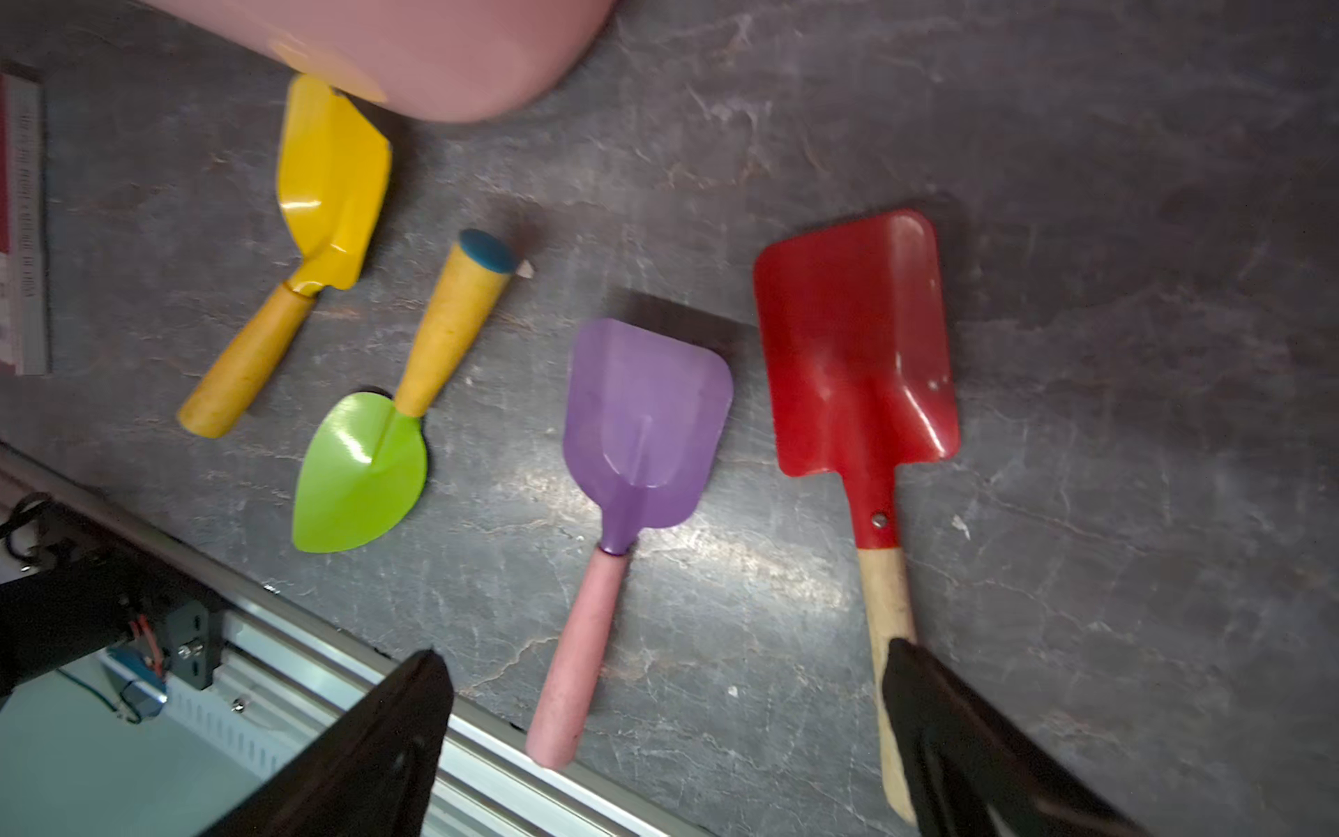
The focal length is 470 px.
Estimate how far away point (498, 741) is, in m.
0.28
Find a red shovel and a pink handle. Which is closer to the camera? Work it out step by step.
Red shovel: at (844, 283), depth ≈ 18.0 cm
Pink handle: at (574, 672), depth ≈ 22.2 cm
Depths: 18.0 < 22.2
Closer: red shovel
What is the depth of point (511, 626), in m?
0.26
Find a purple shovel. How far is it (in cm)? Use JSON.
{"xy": [648, 388], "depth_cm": 20.8}
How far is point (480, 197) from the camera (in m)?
0.23
